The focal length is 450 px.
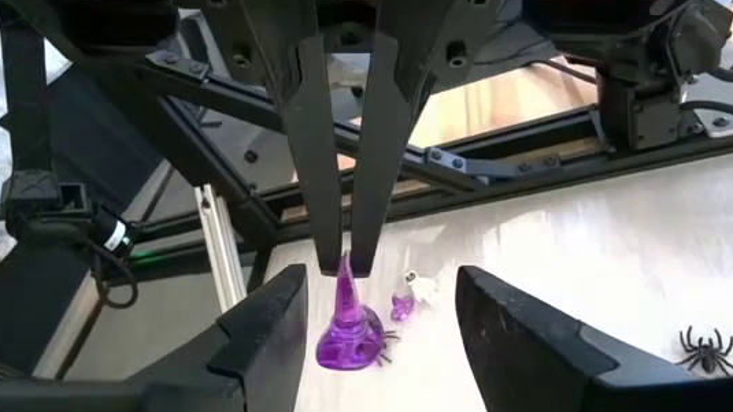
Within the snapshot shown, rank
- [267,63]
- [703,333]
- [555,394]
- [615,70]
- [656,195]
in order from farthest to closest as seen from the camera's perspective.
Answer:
[656,195] → [615,70] → [703,333] → [267,63] → [555,394]

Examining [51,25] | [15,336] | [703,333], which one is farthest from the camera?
[15,336]

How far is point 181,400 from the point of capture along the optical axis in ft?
0.126

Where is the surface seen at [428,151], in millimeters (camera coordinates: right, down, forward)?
(52, -46, 383)

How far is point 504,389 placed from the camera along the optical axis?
0.084m

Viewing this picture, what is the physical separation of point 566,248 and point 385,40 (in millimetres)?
289

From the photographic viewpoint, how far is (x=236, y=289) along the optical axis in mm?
412

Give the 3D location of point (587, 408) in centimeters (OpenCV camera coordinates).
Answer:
(3.0, 2.8, 6.1)

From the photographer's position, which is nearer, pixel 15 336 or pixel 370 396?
pixel 370 396

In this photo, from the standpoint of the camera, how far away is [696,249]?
29.9 centimetres

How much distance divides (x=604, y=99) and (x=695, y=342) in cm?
18.4

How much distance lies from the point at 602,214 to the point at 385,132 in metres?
0.306

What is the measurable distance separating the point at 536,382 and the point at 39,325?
7.812ft

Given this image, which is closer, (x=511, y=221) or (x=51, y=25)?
(x=51, y=25)

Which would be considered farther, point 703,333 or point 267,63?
point 703,333

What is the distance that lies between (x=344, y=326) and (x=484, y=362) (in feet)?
0.099

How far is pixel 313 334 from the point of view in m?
0.379

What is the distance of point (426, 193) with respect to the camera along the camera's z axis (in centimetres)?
41.3

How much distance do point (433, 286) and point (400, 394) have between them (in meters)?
0.088

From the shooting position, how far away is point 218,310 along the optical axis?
1.481ft

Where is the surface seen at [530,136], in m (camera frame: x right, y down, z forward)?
(0.146, -0.062, 0.403)

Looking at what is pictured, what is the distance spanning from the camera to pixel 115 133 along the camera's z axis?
2126mm

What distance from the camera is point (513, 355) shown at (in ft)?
0.264
